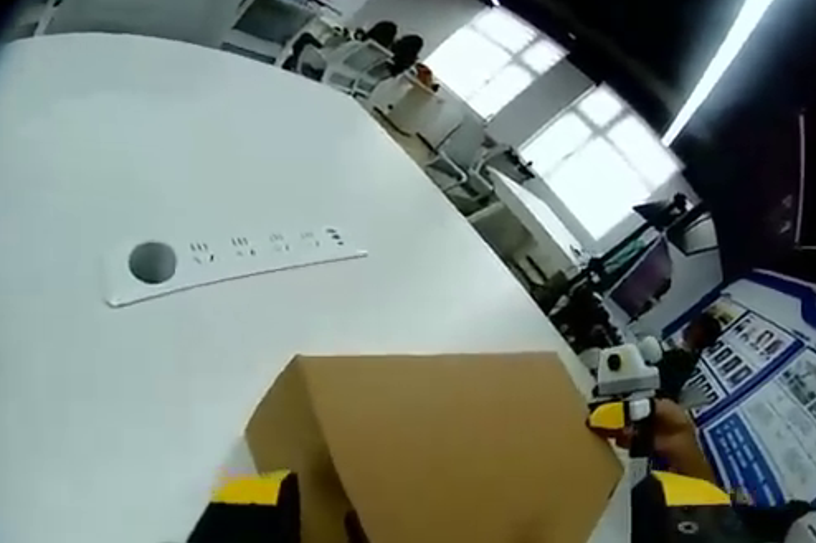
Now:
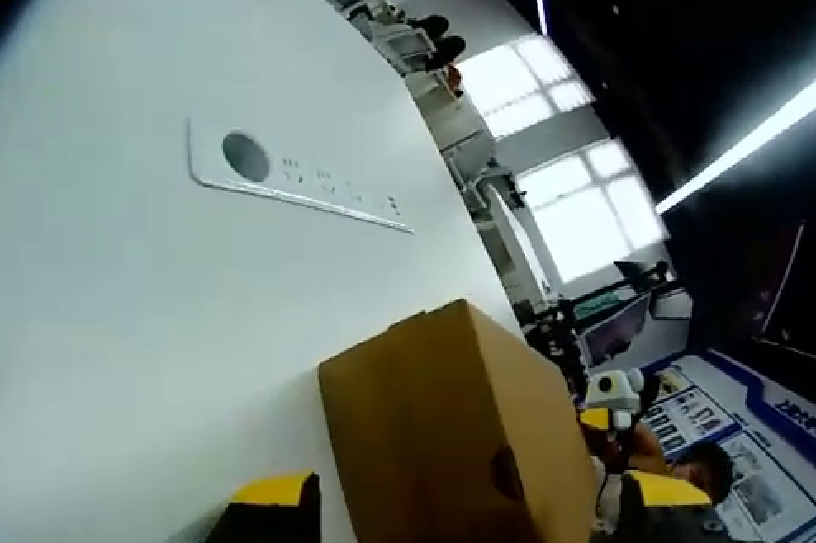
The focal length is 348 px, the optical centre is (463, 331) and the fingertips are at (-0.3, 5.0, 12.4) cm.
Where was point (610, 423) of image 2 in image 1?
[626, 417]
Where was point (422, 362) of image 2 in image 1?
[334, 405]
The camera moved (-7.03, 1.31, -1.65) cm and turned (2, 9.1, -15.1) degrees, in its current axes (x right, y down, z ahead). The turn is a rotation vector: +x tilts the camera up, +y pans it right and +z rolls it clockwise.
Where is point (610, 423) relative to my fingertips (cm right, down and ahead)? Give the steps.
Match in image 1: (626, 417)
Lens distortion: large, but it has little effect on this depth
Corrected for the turn = (626, 417) rotated by (-2, -9.1, 15.1) degrees = (537, 456)
Disparity in x = 537 − 610 = -73 px
Pixels from centre = 537 − 463 = 74 px
Depth = (focal length × move right − pixels from centre × move ahead) / disparity = (348 × (-7.03) − 74 × (-1.65)) / (-73) = (-2446.44 − (-122.1)) / (-73) = -2324.34 / (-73) = 31.8 cm
Right of the camera ≈ 14.8 cm
Down from the camera ≈ 9.3 cm
Offset = (right, down, depth) − fingertips = (14.8, 9.3, 31.8) − (-0.3, 5.0, 12.4) = (15.1, 4.3, 19.4) cm
Between the fingers? no
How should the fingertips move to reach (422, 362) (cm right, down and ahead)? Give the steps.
Match in image 1: (334, 405)
Lens distortion: small
Corrected for the turn = (334, 405) rotated by (-2, -9.1, 15.1) degrees = (248, 377)
Disparity in x = 248 − 422 = -174 px
Pixels from centre = 248 − 463 = -215 px
Depth = (focal length × move right − pixels from centre × move ahead) / disparity = (348 × (-7.03) − (-215) × (-1.65)) / (-174) = (-2446.44 − 354.75) / (-174) = -2801.19 / (-174) = 16.1 cm
Right of the camera = (x − centre x) × depth / focal length = (422 − 463) × 16.1 / 348 = -1.9 cm
Down from the camera = (y − centre y) × depth / focal length = (362 − 331) × 16.1 / 348 = 1.4 cm
Offset = (right, down, depth) − fingertips = (-1.9, 1.4, 16.1) − (-0.3, 5.0, 12.4) = (-1.6, -3.6, 3.7) cm
Between the fingers? no
